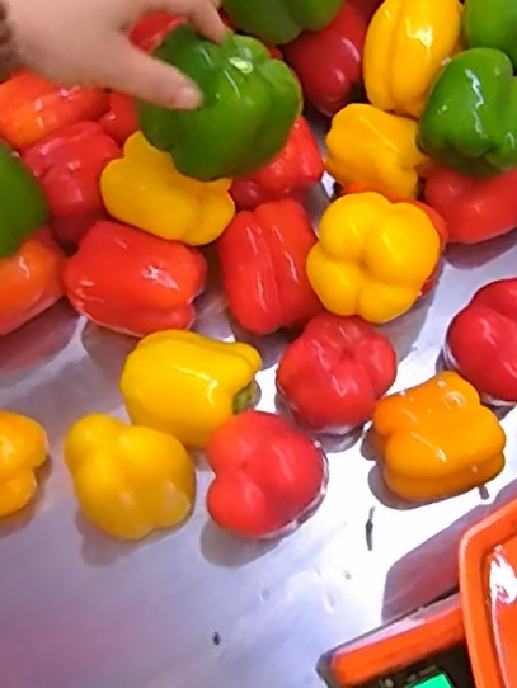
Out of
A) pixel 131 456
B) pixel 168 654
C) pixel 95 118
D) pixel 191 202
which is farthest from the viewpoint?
pixel 168 654

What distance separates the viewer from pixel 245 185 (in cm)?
54.8

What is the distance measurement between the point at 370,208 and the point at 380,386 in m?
0.124

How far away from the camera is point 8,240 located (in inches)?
20.36

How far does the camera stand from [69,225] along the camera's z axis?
559 mm

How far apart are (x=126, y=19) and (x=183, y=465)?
275 millimetres

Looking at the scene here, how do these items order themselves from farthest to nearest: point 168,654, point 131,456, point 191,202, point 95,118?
1. point 168,654
2. point 95,118
3. point 191,202
4. point 131,456

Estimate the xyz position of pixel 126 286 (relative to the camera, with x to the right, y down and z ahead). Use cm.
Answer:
(-9.3, -4.3, 52.8)

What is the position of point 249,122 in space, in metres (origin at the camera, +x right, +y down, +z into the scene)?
(-0.005, -0.138, 0.443)

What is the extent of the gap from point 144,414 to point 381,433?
0.517 feet

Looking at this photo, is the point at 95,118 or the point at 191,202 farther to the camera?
the point at 95,118

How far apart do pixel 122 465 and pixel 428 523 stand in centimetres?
32.8

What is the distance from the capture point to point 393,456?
0.476m

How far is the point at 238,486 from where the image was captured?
45.1 cm

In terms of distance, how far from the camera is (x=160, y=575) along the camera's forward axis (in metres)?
0.785

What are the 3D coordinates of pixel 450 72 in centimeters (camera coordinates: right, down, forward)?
(13.0, -18.5, 47.2)

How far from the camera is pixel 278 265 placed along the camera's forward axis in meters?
0.520

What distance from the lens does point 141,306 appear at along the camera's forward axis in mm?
531

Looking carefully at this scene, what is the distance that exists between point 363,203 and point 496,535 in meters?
0.214

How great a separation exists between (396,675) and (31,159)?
16.99 inches

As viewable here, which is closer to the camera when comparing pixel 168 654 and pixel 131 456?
pixel 131 456

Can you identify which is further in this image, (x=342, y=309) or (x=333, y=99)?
(x=333, y=99)

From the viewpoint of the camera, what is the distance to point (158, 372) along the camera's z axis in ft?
1.611
